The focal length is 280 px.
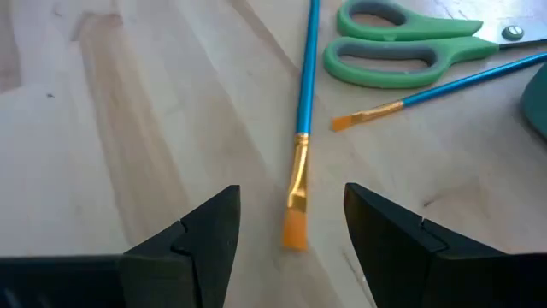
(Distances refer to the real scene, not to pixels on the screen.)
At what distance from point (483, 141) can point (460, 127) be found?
13mm

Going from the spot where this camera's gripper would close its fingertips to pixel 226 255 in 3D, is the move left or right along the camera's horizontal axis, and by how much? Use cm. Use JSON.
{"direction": "left", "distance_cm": 2.4}

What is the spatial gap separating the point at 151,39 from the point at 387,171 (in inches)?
6.95

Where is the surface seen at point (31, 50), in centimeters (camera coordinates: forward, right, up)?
(19.6, -17.2, 7.1)

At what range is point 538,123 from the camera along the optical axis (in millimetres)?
139

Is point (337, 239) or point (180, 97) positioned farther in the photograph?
point (180, 97)

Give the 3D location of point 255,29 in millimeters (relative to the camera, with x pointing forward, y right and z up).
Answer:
(192, -12, 84)

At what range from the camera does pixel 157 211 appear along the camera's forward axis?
0.449 feet

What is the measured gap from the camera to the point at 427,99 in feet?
0.515

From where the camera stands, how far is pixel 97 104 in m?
0.170

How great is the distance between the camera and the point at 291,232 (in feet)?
0.412

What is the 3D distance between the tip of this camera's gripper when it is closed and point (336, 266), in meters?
0.038

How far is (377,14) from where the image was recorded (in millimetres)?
190

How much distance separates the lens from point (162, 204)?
0.138 metres

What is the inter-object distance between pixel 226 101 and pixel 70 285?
0.458 ft

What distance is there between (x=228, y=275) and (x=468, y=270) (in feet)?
0.211

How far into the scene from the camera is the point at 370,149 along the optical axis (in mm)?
146

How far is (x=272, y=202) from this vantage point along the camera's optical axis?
5.34 inches

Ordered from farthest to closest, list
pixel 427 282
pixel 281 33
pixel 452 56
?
pixel 281 33
pixel 452 56
pixel 427 282

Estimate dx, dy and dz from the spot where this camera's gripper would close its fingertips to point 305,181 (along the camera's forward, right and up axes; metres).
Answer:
(0.028, 0.006, 0.004)

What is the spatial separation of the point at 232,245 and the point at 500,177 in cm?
13.3

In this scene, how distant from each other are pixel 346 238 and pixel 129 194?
0.109 meters

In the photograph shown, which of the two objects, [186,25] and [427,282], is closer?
[427,282]

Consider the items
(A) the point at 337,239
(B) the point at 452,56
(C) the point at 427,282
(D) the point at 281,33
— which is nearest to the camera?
(C) the point at 427,282

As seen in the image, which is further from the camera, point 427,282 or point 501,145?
point 501,145

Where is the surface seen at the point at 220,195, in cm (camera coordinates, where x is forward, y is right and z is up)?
(9.2, -1.7, -1.5)

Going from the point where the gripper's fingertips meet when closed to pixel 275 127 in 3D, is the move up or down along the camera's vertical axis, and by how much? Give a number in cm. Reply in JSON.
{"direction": "up", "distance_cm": 3.2}
